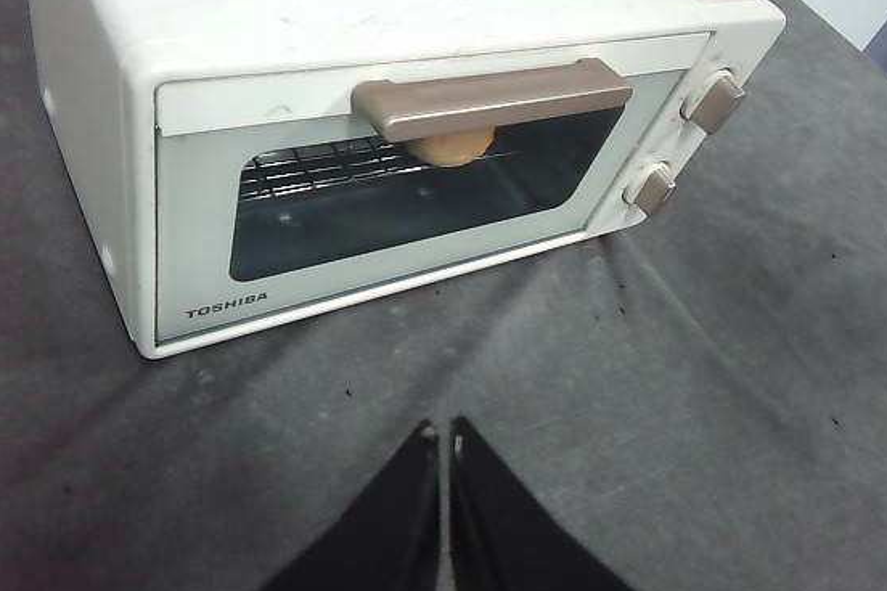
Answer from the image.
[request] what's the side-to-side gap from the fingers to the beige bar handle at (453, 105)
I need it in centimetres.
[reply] 0.3 centimetres right
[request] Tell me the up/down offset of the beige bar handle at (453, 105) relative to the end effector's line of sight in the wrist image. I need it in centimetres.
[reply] 3.0 centimetres up
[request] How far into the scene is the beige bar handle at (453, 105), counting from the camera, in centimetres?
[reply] 29.2 centimetres
